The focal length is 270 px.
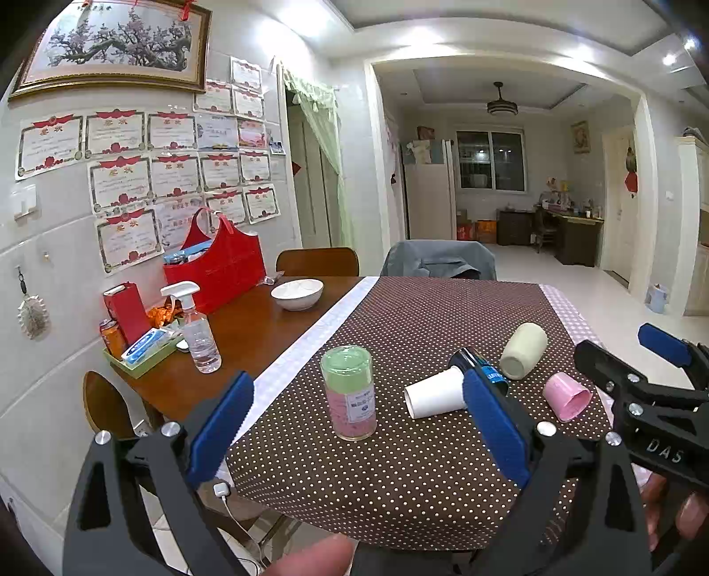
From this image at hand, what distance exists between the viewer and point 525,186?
4119mm

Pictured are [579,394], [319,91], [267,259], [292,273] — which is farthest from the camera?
[319,91]

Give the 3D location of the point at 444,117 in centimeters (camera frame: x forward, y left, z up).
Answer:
(404.5, -162.0, 330.2)

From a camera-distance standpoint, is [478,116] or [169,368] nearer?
[169,368]

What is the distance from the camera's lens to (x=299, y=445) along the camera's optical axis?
1.183 feet

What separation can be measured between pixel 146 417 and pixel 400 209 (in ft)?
11.322

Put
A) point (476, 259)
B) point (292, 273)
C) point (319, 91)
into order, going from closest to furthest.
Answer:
point (476, 259), point (292, 273), point (319, 91)

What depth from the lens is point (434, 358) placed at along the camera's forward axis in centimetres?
54.1

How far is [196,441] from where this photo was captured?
0.213 feet

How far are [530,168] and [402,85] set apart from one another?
2864 millimetres

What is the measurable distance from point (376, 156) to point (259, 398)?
95.59 inches

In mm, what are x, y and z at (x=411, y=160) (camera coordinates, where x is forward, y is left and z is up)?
(3571, -798, 1979)

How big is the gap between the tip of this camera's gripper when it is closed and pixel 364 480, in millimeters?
263

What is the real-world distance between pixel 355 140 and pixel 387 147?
1.464 ft

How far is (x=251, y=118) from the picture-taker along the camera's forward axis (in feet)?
3.990

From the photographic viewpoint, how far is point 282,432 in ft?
1.277

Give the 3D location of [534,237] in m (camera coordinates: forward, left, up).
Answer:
(4.005, -3.145, 1.041)

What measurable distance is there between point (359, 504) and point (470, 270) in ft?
3.419

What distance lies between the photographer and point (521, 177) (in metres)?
4.092

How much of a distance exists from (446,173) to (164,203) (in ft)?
11.950

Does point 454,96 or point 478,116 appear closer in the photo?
point 454,96

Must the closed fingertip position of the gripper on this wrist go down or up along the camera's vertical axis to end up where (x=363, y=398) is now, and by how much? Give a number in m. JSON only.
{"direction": "down", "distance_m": 0.099}

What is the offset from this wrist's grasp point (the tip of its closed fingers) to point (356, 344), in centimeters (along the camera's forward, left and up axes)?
(49.6, 0.1, -7.7)

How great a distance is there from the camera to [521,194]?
13.781ft

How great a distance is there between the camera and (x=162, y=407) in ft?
1.414

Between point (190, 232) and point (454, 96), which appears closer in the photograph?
point (190, 232)

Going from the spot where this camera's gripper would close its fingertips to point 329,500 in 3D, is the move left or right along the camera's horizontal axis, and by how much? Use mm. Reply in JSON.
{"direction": "left", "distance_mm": 34}
